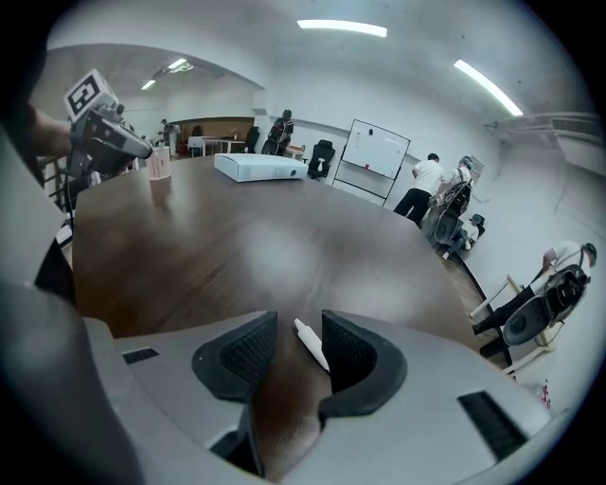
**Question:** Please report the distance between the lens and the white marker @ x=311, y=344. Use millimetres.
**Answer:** 115

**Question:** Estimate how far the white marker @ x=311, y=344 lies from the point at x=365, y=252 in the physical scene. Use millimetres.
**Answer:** 209

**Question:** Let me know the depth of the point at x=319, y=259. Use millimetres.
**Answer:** 223

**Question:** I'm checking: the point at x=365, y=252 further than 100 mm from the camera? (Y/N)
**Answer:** Y.

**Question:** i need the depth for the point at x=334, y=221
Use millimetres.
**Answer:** 349

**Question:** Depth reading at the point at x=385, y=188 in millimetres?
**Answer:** 2781

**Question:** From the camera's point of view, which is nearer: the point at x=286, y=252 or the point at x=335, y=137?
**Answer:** point at x=286, y=252

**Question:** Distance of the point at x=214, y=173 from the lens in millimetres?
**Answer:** 450

